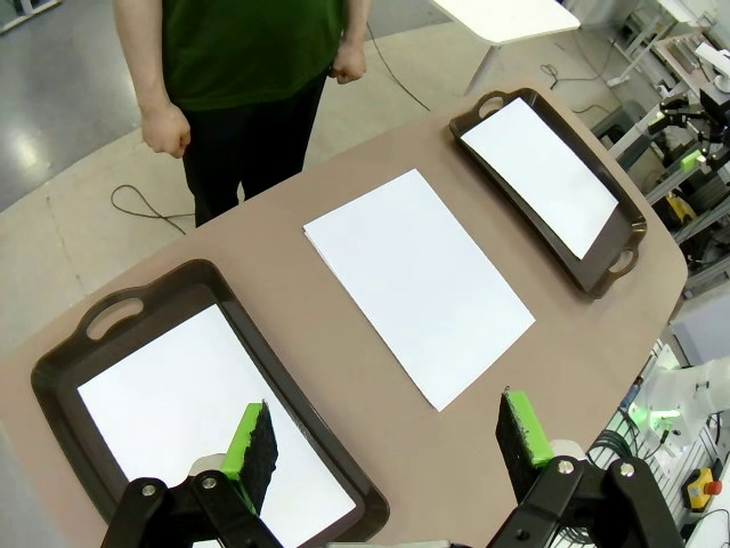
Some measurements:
Question: am i right that the point at (196, 185) is further from camera than the point at (34, 448)
True or false?
Answer: true

Question: Can you tell how far the point at (137, 388) is from the camera?
Answer: The depth is 42.6 centimeters.

Question: For this image, determine the depth of the point at (129, 180).
Answer: It's 145.7 centimeters away.

Question: Between the point at (129, 180) and the point at (137, 388), how far is it?
Answer: Around 134.2 centimeters.

Question: Range to the point at (475, 384)?
Answer: 52.8 centimeters from the camera.

Question: Who's farther from the camera here, the point at (156, 186) or the point at (411, 353)?
Answer: My answer is the point at (156, 186).

Question: So how far is the point at (196, 185) from the point at (34, 448)?
Answer: It comes to 65.9 centimeters.

